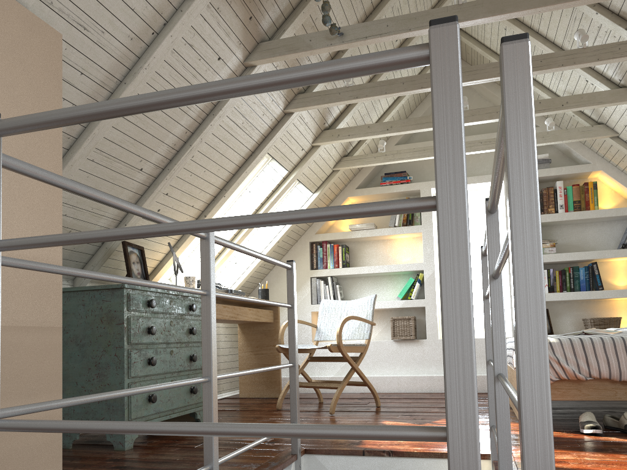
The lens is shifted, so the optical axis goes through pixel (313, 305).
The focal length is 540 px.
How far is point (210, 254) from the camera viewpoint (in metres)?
1.57

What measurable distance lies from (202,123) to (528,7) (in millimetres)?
1616

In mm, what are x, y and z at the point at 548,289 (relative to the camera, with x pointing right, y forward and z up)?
(1943, 4444, 130)

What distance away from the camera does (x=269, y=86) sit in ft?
2.12

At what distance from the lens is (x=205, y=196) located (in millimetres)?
3338

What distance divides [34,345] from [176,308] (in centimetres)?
127

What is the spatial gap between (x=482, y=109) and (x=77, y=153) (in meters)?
2.53

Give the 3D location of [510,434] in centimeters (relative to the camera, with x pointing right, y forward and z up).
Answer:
(48, 132, -32)

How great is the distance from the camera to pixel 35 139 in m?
1.70

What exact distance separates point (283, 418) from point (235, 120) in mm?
1775

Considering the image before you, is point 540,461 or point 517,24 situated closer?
point 540,461

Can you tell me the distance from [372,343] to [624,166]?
2447mm

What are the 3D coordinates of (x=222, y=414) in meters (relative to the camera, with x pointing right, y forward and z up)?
(-0.61, 3.62, -0.73)

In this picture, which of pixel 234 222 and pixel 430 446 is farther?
pixel 430 446

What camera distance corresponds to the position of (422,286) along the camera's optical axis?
490 cm

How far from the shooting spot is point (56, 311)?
5.74 feet

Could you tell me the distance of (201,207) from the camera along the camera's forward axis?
3.39 metres

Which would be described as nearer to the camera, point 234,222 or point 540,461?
point 540,461

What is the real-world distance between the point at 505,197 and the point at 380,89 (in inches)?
75.5

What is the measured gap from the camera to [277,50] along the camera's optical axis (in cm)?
265

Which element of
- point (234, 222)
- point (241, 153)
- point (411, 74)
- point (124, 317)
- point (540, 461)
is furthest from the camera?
point (411, 74)

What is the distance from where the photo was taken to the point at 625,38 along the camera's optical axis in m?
2.86

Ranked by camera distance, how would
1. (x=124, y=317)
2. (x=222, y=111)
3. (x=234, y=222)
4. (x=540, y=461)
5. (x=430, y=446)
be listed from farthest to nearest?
(x=222, y=111) > (x=124, y=317) > (x=430, y=446) > (x=234, y=222) > (x=540, y=461)
